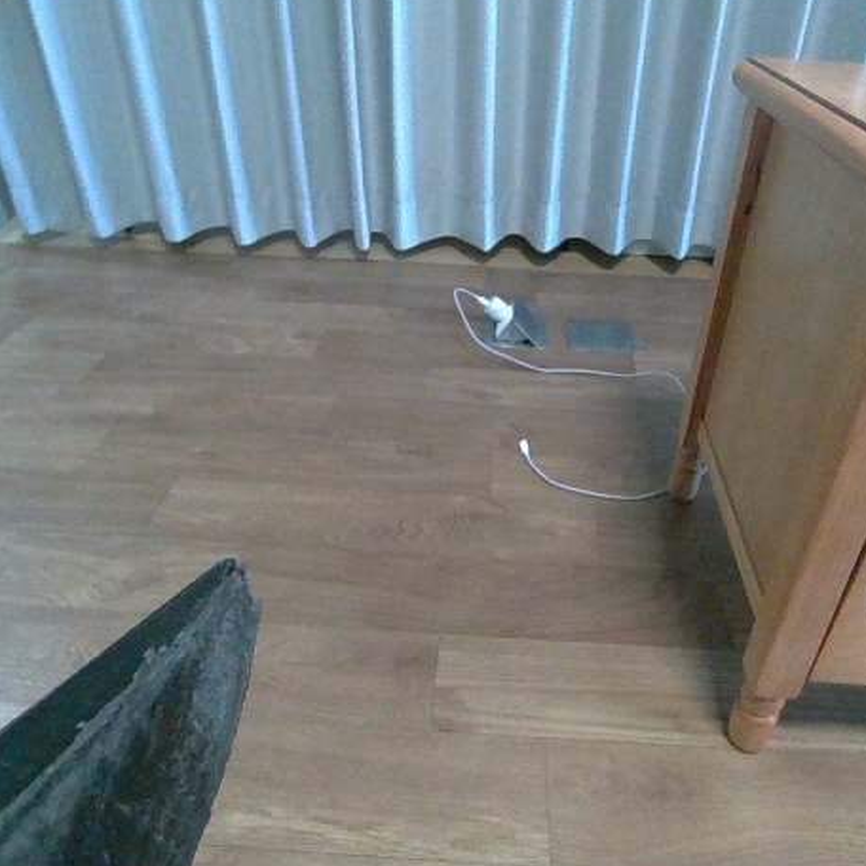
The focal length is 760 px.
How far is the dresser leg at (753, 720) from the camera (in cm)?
63.1
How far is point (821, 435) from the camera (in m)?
0.514
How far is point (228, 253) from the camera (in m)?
1.673
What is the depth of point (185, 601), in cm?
8.5
